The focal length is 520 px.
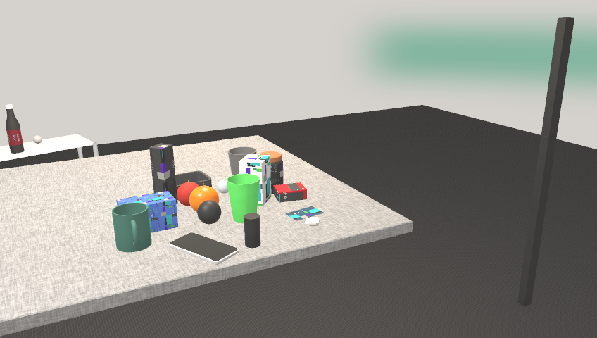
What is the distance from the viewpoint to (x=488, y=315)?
245.5cm

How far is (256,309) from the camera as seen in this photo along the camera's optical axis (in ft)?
8.275

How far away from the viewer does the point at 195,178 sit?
5.018ft

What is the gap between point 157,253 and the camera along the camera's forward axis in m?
1.123

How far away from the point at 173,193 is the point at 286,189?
0.988 feet

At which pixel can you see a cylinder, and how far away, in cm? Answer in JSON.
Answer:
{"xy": [252, 230], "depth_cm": 112.8}

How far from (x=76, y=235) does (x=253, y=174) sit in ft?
1.475

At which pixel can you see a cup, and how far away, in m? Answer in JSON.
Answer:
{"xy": [243, 194], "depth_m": 1.237}

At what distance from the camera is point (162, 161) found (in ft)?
4.319

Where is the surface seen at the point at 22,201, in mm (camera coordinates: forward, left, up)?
(1424, 761, -88)

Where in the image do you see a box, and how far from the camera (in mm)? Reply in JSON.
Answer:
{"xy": [163, 169], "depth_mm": 1323}

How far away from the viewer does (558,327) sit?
2.366 metres

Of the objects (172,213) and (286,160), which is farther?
(286,160)

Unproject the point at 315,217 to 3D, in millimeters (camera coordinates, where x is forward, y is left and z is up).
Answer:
(1276, -41, -119)

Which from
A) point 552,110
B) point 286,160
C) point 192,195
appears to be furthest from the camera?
point 552,110

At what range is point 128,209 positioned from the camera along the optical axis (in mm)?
1171

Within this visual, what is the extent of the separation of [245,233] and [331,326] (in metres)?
1.404

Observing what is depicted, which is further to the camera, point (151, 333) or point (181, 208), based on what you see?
point (151, 333)

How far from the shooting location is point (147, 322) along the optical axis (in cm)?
242.5

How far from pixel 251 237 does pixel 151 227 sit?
0.257 m

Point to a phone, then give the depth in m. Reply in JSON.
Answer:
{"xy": [204, 248], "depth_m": 1.125}
